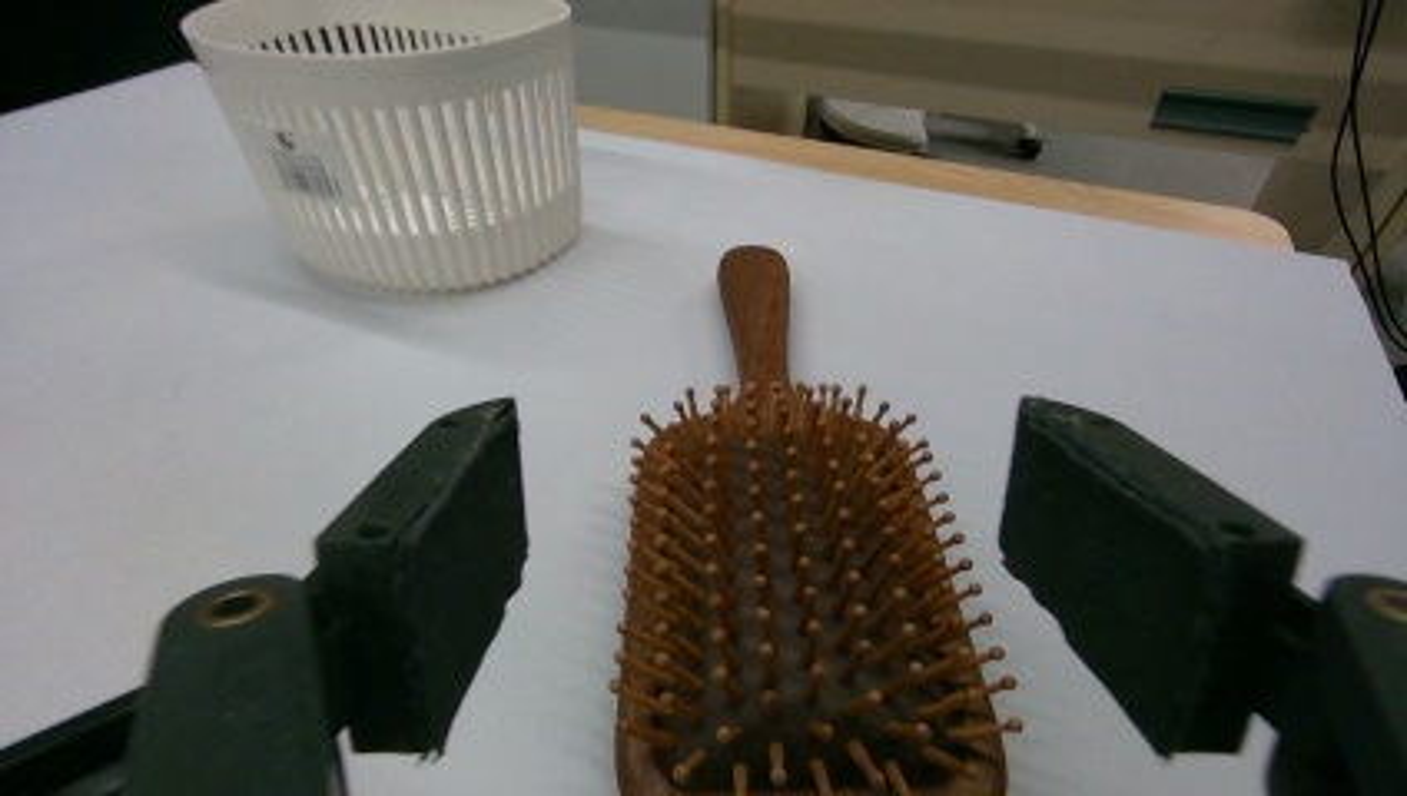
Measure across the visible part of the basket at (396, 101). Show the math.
Physical span ≈ 13.2 cm
Edge pixels: (243, 145), (575, 145)
Span in the image = 575 − 243 = 332 px
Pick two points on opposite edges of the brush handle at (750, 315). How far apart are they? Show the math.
Physical span ≈ 2.4 cm
Edge pixels: (725, 315), (788, 315)
Span in the image = 788 − 725 = 63 px
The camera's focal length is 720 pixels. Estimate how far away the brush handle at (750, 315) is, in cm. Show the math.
Depth = focal length × physical span ÷ span in the image = 720 × 2.4 ÷ 63 = 27.4 cm
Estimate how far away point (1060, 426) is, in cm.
8.8
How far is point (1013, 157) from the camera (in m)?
1.92
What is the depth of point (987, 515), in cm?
21.8
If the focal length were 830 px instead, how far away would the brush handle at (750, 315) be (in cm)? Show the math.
Depth = focal length × physical span ÷ span in the image = 830 × 2.4 ÷ 63 = 31.6 cm
